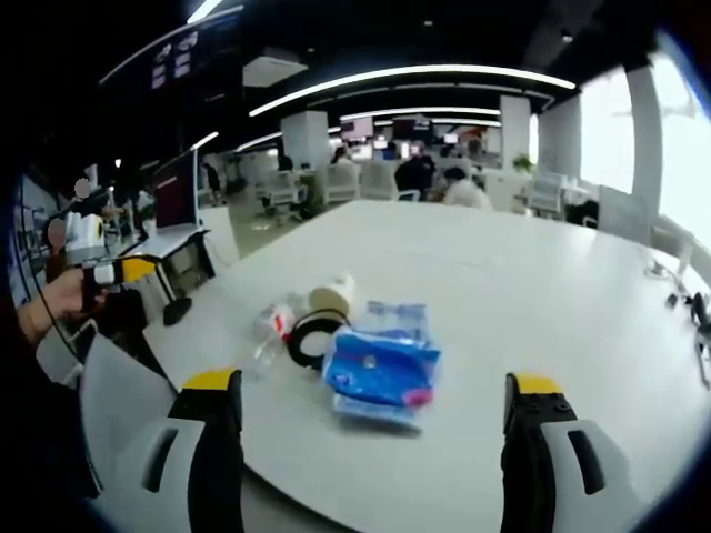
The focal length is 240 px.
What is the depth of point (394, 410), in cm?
22.9
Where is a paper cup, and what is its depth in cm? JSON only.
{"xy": [337, 294], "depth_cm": 38.0}
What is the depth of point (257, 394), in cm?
27.1
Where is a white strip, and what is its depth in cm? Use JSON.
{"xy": [406, 110], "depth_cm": 479.9}
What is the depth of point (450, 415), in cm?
23.2
